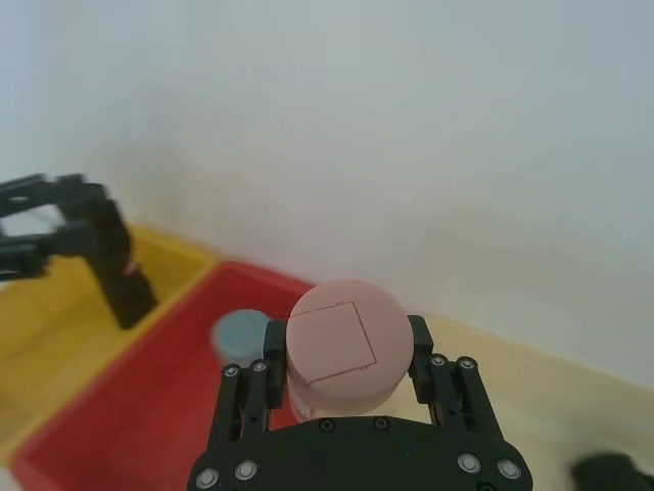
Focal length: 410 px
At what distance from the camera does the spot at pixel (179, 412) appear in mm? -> 366
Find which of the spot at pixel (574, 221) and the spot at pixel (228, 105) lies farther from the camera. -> spot at pixel (228, 105)
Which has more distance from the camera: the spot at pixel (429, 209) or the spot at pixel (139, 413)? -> spot at pixel (139, 413)
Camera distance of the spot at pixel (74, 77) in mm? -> 407
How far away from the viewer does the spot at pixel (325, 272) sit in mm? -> 396
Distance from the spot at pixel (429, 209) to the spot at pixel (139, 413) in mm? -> 310
